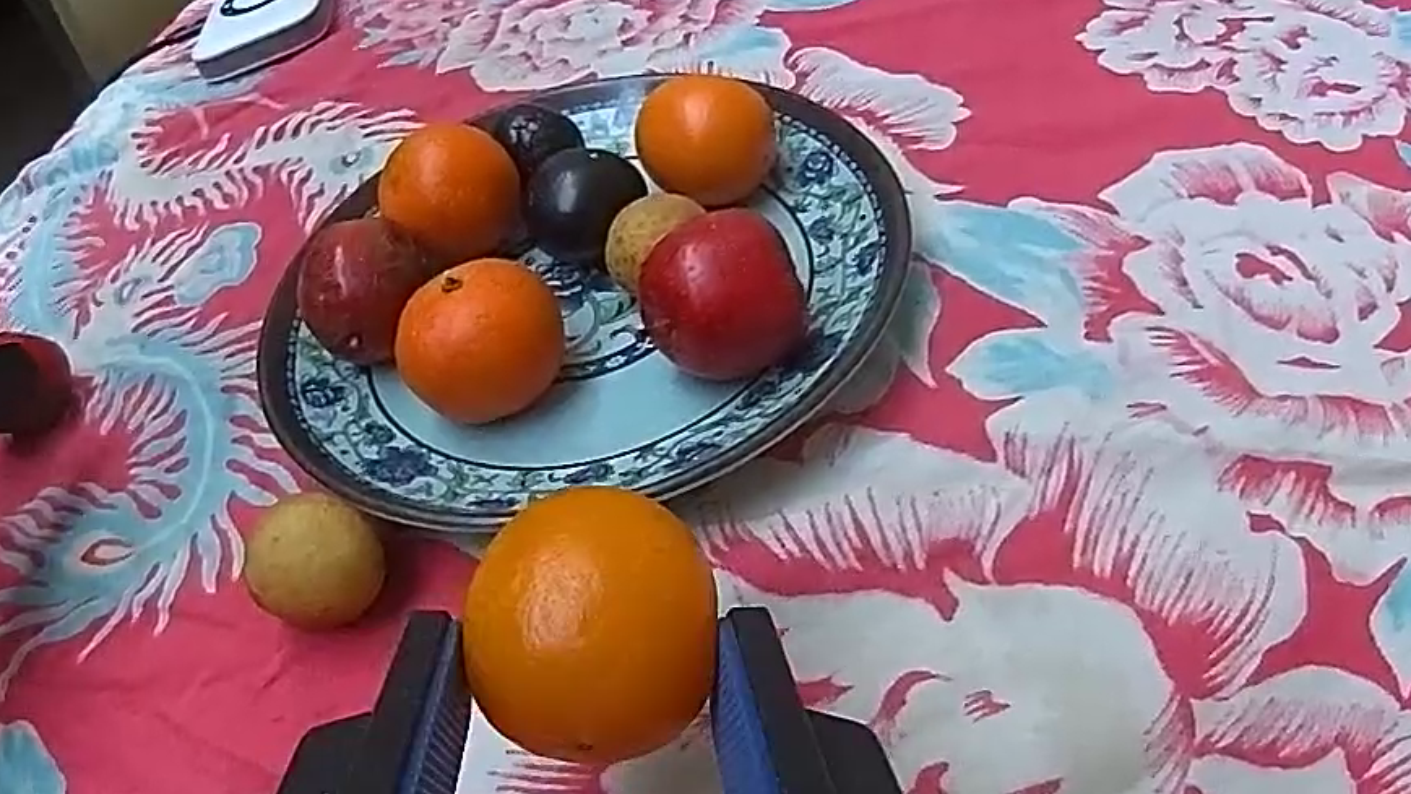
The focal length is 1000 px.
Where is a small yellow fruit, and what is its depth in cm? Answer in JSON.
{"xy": [317, 562], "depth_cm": 17.1}
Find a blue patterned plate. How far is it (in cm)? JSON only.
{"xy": [624, 414], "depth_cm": 19.7}
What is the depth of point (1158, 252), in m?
0.19
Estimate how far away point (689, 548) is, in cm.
12.0
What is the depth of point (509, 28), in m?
0.34
